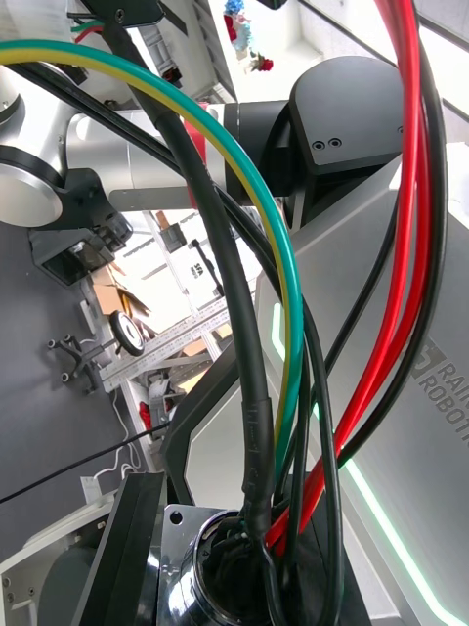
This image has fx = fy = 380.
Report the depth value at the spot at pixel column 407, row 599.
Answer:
6.1 inches
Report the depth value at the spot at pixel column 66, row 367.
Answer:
88.9 inches
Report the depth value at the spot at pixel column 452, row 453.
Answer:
6.1 inches
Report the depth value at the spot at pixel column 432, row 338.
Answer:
6.8 inches
